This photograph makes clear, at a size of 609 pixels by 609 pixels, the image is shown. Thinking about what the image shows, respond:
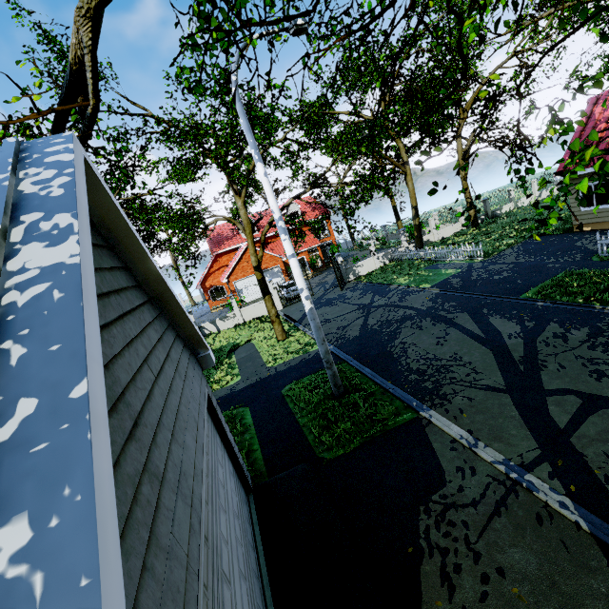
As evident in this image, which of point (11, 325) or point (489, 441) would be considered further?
point (489, 441)

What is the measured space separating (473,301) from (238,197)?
12.4m

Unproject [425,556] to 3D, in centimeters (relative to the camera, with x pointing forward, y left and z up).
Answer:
(459, -183, -379)

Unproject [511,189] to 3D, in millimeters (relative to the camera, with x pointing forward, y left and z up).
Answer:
(30328, -20614, 11420)

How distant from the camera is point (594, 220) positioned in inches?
647

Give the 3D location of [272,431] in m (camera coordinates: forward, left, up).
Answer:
(8.90, 0.93, -3.71)

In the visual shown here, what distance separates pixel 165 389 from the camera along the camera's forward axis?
11.2 ft

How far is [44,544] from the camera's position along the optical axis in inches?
39.6

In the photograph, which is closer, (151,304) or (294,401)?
(151,304)

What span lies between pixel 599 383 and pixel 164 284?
29.9 feet

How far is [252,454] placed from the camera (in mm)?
8211

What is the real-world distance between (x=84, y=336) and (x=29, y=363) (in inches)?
9.4

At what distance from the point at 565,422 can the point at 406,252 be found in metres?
20.5

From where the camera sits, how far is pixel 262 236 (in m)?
15.8

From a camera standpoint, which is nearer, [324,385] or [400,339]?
[324,385]

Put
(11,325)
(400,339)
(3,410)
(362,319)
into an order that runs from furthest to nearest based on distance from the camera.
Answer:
1. (362,319)
2. (400,339)
3. (11,325)
4. (3,410)

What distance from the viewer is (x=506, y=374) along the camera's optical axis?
316 inches

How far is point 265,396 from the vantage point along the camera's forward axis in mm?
11117

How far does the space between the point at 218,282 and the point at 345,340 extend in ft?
84.5

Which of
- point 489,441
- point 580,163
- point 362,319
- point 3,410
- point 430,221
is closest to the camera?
point 3,410

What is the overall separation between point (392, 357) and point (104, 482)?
1067cm

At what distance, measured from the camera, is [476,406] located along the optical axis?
7305 millimetres

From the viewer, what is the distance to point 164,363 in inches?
151
